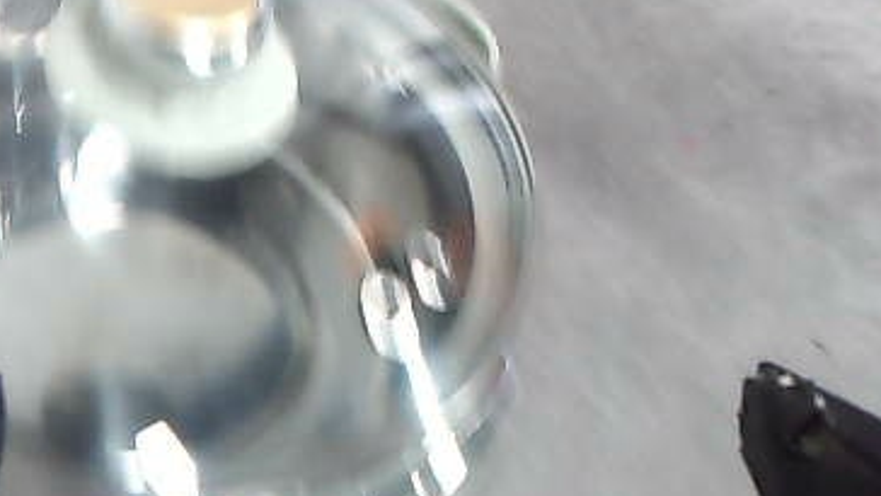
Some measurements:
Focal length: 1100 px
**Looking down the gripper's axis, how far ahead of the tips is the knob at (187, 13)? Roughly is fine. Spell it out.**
seven inches

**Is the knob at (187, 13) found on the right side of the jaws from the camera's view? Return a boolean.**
false

